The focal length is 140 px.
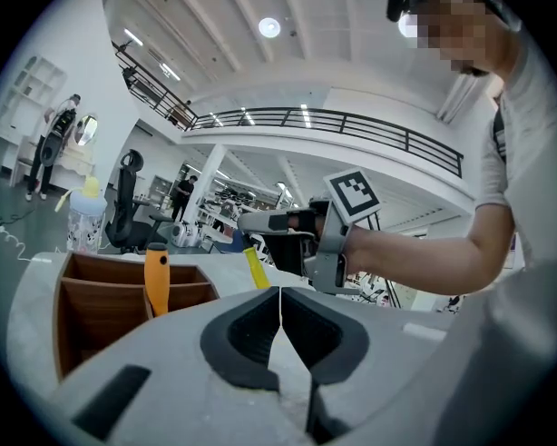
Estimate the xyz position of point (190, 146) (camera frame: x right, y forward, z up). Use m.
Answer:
(-2.969, 3.801, 2.566)

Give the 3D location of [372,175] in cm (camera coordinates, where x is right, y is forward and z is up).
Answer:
(156.6, 194.6, 78.1)

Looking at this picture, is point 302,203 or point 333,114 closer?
point 333,114

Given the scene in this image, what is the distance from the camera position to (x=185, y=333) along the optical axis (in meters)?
0.042

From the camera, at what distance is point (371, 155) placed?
182.8 centimetres

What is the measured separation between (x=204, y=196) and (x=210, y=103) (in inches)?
146.18

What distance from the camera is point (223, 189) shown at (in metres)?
3.020

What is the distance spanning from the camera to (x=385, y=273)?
5.80 inches

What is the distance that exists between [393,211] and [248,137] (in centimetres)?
428.9

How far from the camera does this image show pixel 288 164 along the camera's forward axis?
3.358 metres

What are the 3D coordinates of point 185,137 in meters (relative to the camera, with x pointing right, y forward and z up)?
(-3.172, 3.661, 2.885)

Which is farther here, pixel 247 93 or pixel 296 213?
pixel 247 93

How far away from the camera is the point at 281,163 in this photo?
322.0cm

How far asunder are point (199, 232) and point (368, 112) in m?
4.503

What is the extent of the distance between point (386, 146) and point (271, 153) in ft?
7.093

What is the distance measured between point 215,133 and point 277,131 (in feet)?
6.009

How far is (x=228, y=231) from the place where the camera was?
10.783 ft

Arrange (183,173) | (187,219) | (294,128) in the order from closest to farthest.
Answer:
(294,128) → (187,219) → (183,173)

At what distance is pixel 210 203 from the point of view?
3.122m

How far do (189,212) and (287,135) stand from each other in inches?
109.33

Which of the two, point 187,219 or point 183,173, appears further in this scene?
point 183,173

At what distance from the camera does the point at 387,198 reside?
9.217 feet

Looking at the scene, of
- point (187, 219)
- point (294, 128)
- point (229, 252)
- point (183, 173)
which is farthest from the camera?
point (183, 173)
